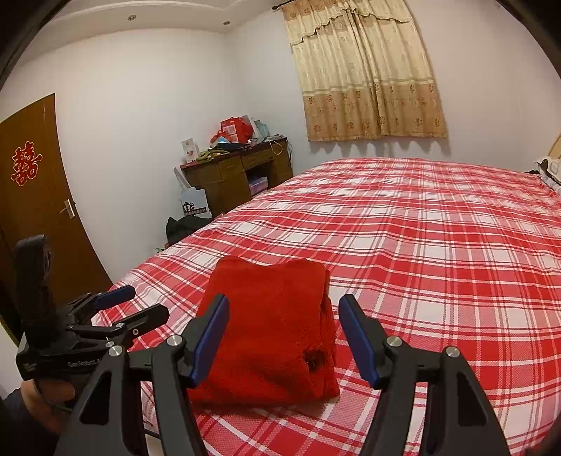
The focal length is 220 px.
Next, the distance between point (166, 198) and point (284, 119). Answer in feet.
5.2 ft
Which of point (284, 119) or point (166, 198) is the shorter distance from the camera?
Point (166, 198)
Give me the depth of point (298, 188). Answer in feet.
2.9 ft
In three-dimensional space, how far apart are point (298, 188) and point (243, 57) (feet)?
8.3 ft
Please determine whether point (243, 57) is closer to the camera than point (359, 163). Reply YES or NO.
NO
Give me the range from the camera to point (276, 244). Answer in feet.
1.7 ft
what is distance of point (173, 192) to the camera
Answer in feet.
6.2 ft
